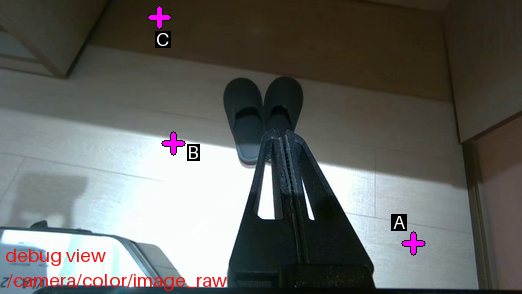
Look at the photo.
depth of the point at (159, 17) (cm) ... 88.2
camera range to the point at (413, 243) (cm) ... 64.4
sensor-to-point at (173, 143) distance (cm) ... 71.7
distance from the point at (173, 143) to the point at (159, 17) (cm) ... 47.1
